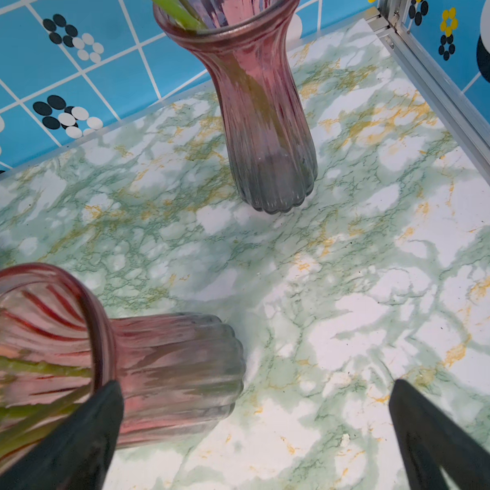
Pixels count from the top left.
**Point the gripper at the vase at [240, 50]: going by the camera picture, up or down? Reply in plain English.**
Up, as the camera sees it.

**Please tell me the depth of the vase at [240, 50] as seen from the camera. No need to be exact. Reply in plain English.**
Looks like 17 cm.

